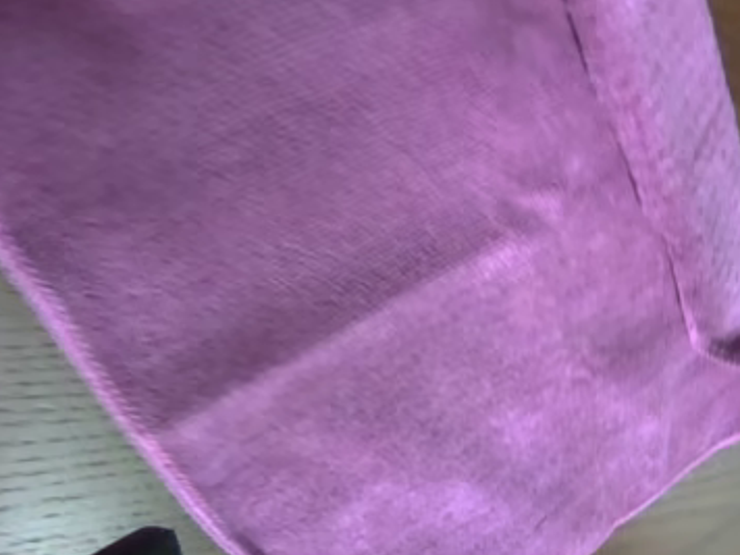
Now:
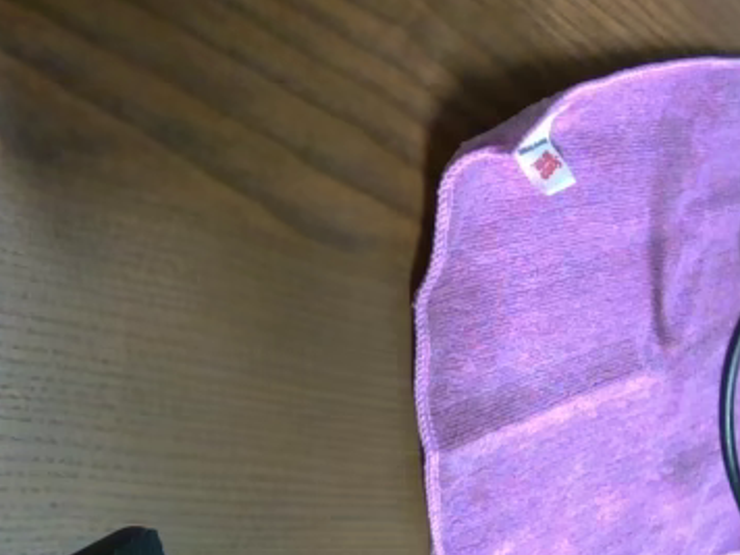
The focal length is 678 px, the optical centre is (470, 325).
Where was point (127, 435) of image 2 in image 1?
out of view
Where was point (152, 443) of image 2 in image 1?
out of view
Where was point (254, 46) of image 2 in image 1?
out of view
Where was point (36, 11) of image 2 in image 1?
out of view
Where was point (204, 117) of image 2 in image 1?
out of view
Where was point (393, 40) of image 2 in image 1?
out of view
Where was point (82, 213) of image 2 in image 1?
out of view
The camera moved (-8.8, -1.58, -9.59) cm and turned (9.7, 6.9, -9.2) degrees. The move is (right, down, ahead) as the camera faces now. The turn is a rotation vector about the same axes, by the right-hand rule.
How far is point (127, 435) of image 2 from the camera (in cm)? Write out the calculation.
Same point in image 1: out of view, so can't triangulate
Depth by eye: about 19.6 cm
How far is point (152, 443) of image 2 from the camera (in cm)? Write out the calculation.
Same point in image 1: out of view, so can't triangulate
Depth by eye: about 20.1 cm
